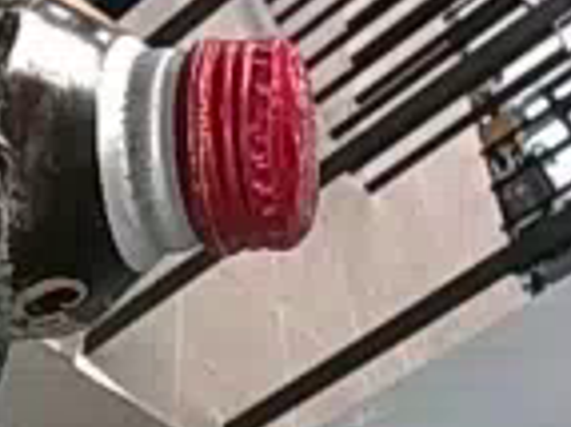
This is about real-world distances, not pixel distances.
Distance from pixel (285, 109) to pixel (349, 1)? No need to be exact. 350 centimetres
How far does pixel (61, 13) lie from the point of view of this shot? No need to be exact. 13 centimetres
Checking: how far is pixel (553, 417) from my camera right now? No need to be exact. 18 centimetres
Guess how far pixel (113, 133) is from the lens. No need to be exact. 13 centimetres
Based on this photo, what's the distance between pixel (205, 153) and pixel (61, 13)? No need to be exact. 3 centimetres
